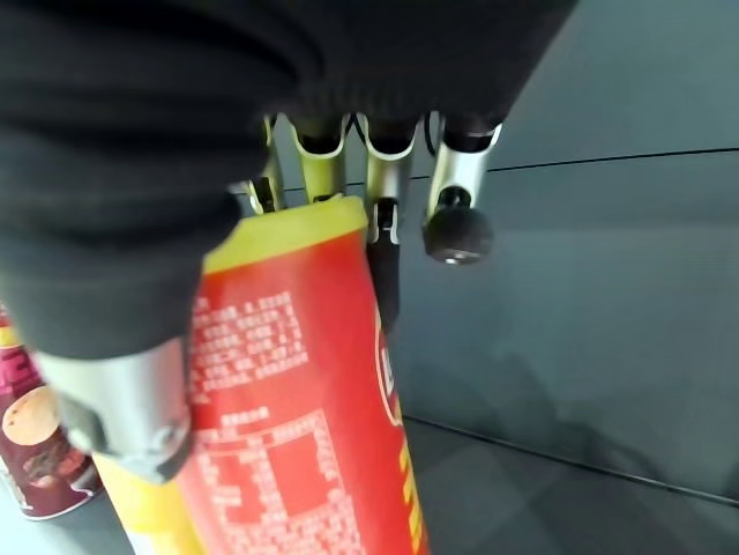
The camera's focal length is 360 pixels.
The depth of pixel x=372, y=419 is 94 millimeters.
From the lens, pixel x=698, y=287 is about 185 millimeters away.
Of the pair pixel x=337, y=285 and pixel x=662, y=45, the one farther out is pixel x=662, y=45.
